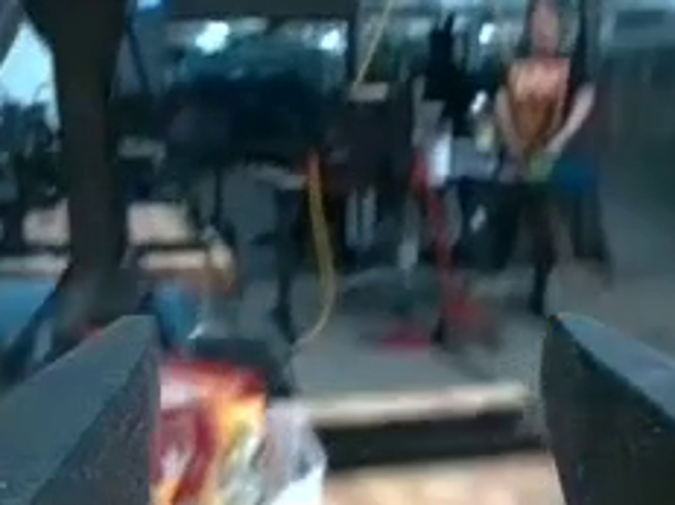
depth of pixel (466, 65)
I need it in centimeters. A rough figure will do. Looking through the camera, pixel (466, 65) is about 451 centimetres away.
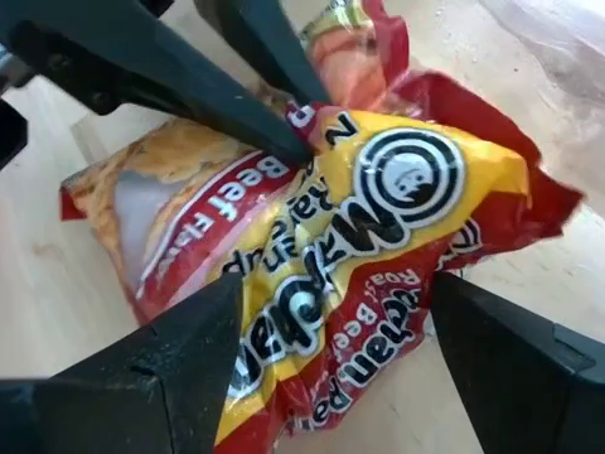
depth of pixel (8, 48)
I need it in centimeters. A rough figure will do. Looking through the camera, pixel (8, 48) is about 10 centimetres away.
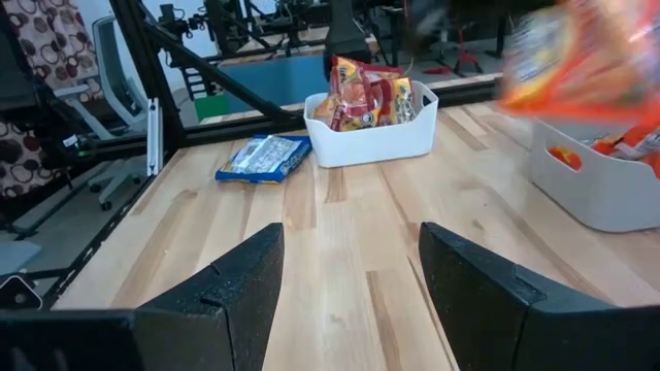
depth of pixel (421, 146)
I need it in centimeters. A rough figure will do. Looking through the camera, pixel (421, 146) is about 49 centimetres away.
